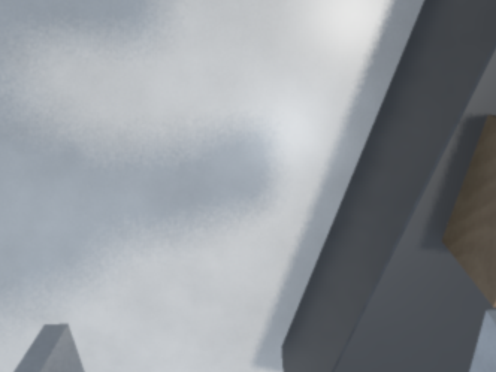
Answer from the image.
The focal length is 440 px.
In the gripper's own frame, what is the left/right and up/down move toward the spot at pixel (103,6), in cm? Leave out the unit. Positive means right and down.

[-6.9, -5.1]

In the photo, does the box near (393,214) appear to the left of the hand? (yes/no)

no

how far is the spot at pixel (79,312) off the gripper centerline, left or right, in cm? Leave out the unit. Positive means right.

-11.1

